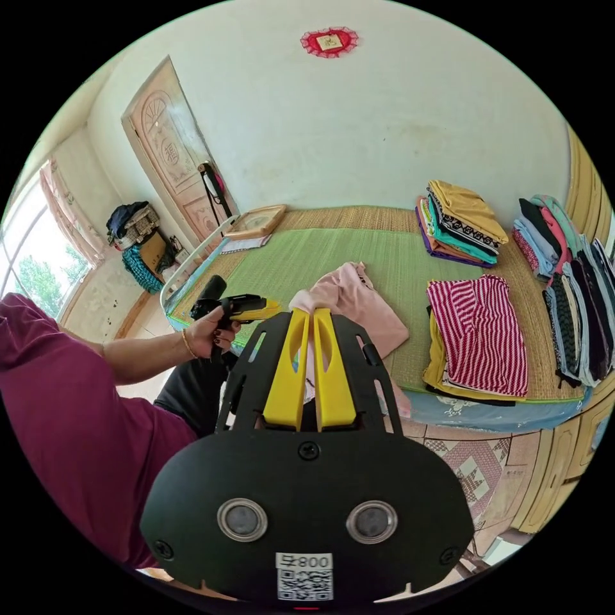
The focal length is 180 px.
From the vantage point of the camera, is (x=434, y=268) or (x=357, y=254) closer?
(x=434, y=268)

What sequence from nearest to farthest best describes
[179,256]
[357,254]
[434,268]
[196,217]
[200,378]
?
1. [200,378]
2. [434,268]
3. [357,254]
4. [196,217]
5. [179,256]

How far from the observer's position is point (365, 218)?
833 mm

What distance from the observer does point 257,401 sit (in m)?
0.062

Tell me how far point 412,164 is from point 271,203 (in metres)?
0.891

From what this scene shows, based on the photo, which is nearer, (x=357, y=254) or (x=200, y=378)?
(x=200, y=378)

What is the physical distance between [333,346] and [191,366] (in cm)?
53.8

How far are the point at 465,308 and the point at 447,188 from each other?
0.557m

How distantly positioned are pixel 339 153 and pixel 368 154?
0.152 m

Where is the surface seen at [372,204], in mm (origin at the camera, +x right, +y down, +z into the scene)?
(361, -612, 880)

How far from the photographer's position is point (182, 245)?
5.745ft

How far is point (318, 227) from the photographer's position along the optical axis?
0.876 meters

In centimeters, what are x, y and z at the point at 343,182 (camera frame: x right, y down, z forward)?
(18.7, -71.1, 83.5)

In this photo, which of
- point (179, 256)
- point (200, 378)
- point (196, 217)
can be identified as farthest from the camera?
point (179, 256)

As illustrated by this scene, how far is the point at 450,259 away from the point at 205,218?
1.893 meters

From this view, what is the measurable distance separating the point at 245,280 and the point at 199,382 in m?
0.478

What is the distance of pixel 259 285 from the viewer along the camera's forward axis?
2.372 feet

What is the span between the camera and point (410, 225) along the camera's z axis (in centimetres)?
73.2

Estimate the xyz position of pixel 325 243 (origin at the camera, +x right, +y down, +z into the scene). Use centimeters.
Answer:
(7.1, -30.8, 78.0)

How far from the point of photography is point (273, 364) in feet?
0.253

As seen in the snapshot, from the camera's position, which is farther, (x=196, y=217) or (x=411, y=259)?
(x=196, y=217)

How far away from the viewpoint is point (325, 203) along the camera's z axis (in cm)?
97.5

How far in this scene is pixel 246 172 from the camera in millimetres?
914
